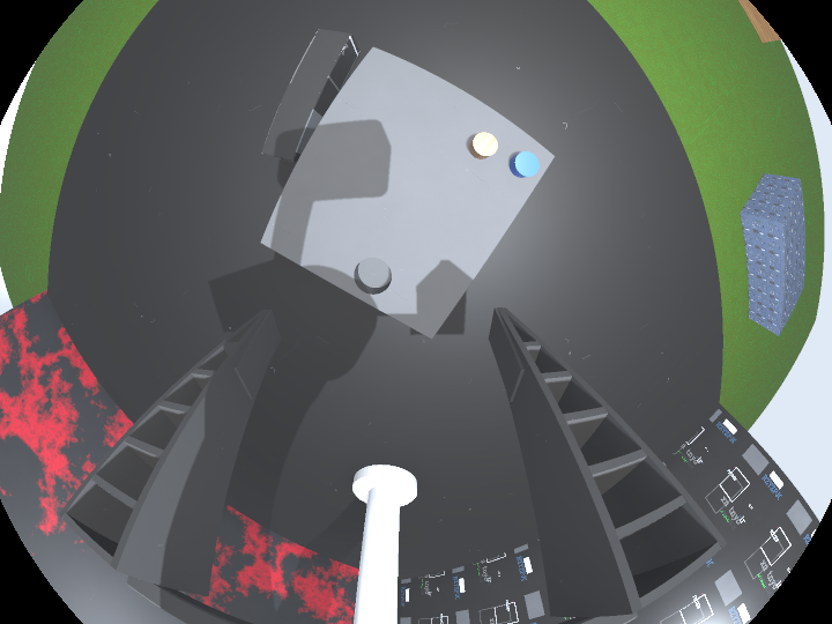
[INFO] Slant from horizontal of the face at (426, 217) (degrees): 0 degrees
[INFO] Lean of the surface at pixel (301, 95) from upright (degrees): 90 degrees
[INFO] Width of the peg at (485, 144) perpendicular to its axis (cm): 1.6 cm
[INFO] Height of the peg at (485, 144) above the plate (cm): 1.5 cm
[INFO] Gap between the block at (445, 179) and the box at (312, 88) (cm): 0.4 cm
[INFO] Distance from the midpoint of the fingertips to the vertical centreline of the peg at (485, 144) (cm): 10.6 cm
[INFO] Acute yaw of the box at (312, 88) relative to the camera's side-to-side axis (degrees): 68 degrees
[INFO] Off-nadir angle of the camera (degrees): 22 degrees
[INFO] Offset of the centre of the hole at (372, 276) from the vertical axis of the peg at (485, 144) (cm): 11.9 cm
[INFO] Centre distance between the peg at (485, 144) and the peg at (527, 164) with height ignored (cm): 3.1 cm
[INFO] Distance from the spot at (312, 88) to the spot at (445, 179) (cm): 12.1 cm
